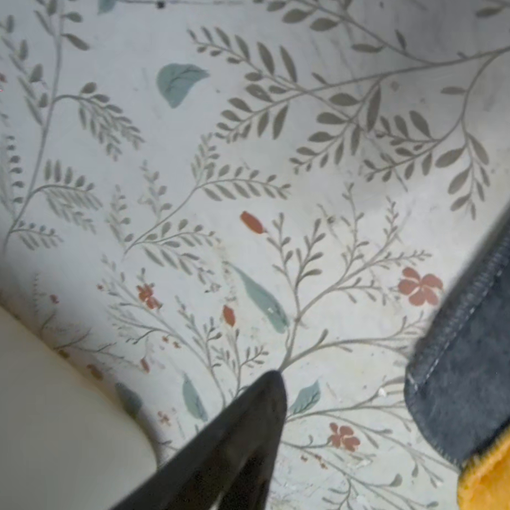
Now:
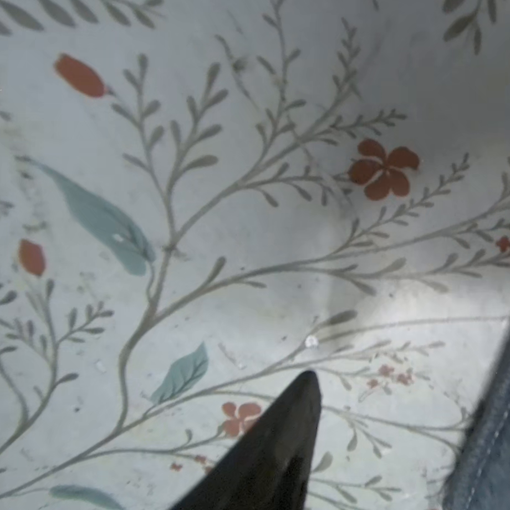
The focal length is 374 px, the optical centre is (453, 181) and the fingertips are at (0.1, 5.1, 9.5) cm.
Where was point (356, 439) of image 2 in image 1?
[417, 469]
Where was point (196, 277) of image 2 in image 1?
[312, 339]
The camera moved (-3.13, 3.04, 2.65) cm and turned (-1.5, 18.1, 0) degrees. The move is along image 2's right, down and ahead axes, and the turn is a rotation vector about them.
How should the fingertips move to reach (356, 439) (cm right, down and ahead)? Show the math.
In image 1: (417, 469)
Lens distortion: small
Corrected for the turn = (417, 469) rotated by (1.5, -18.1, 0) degrees = (292, 477)
Disparity in x = 292 - 356 = -64 px
Pixels from centre = 292 - 453 = -161 px
Depth = (focal length · move right - pixels from centre · move ahead) / disparity = (374 · (-3.13) - (-161) · 2.65) / (-64) = (-1170.62 - (-426.65)) / (-64) = -743.97 / (-64) = 11.6 cm
Right of the camera ≈ -3.0 cm
Down from the camera ≈ 7.5 cm
Offset = (right, down, depth) - fingertips = (-3.0, 7.5, 11.6) - (0.1, 5.1, 9.5) = (-3.1, 2.4, 2.1) cm
Between the fingers? no
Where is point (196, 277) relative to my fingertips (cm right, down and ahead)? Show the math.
In image 1: (312, 339)
Lens distortion: small, but non-square pixels can throw off triangulation
Depth by eye ≈ 9.5 cm
Right of the camera = (x - centre x) · depth / focal length = (196 - 453) · 9.5 / 374 = -6.5 cm
Down from the camera = (y - centre y) · depth / focal length = (277 - 181) · 9.5 / 374 = 2.4 cm
Offset = (right, down, depth) - fingertips = (-6.5, 2.4, 9.5) - (0.1, 5.1, 9.5) = (-6.6, -2.7, 0.0) cm
Between the fingers? no
